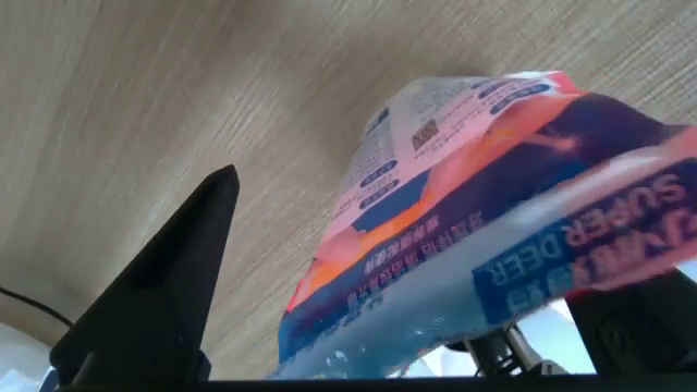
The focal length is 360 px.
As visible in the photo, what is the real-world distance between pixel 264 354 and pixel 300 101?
22.7 cm

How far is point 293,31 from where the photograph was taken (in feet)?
0.658

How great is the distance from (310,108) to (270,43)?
0.142 feet

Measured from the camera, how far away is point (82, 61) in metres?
0.235

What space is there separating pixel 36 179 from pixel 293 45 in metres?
0.249

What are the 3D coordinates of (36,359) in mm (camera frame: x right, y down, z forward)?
(-341, 181, 383)

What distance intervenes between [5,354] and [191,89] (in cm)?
39.2

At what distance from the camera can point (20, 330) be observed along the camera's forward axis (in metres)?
0.384

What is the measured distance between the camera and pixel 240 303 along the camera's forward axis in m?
0.295

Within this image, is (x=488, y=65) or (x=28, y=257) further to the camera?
(x=28, y=257)

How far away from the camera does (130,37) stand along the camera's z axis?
0.221 m

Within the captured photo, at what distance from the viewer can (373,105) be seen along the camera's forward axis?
0.208 metres

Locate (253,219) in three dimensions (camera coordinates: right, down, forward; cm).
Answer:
(-6.9, 1.8, 25.8)

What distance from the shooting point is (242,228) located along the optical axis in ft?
0.862

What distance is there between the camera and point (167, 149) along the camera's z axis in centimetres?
24.9

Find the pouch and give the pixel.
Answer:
(491, 218)

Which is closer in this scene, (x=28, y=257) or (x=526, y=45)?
(x=526, y=45)
